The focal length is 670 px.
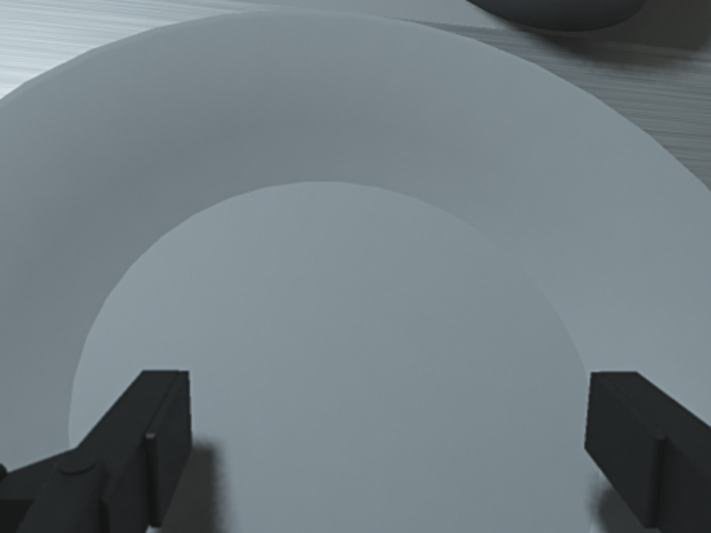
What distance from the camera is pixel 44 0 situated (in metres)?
0.20

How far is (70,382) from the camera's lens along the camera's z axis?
0.471ft

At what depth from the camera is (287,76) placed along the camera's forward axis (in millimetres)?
182

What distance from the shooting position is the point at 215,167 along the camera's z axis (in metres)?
0.17

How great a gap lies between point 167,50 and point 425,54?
0.07m

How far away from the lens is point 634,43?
241 mm

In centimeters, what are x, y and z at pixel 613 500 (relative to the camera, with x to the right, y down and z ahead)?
(5.6, 5.1, 14.9)

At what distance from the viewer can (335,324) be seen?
0.527 ft

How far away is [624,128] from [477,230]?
48mm

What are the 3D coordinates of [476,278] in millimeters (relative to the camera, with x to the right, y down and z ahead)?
(31, 3, 174)

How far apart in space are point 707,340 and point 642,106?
94 mm

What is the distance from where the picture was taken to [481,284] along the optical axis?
173mm

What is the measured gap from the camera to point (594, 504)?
149 mm

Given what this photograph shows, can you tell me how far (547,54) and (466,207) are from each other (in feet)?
0.27
